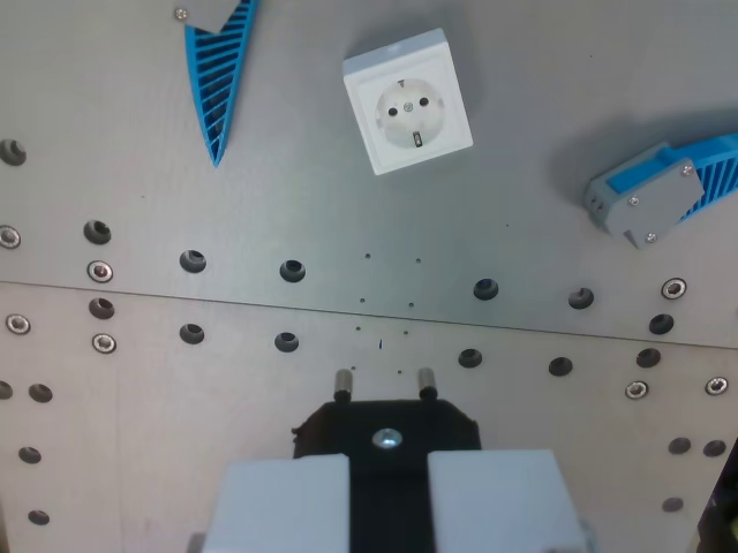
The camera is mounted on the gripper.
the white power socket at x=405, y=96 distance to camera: 16.1 inches
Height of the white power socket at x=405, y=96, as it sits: 1.9 inches
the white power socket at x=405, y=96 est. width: 2.3 inches
